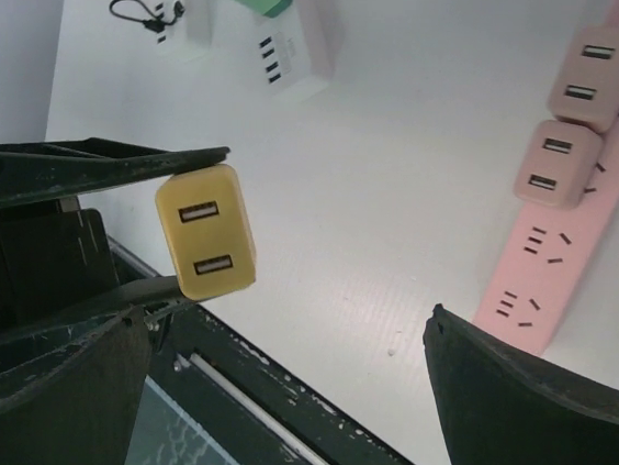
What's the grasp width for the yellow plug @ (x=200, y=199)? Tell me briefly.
About 27 mm.

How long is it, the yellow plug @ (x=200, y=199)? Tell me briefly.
close to 40 mm

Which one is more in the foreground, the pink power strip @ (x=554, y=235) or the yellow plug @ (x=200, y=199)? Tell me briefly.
The yellow plug sits closer.

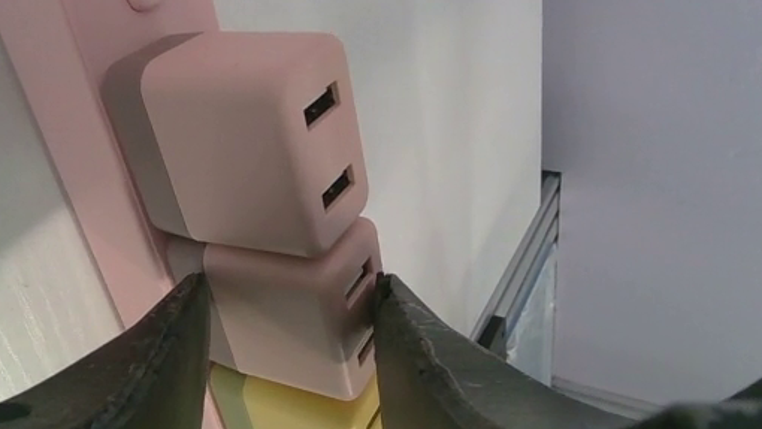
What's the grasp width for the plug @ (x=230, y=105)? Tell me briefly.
About 50 mm.

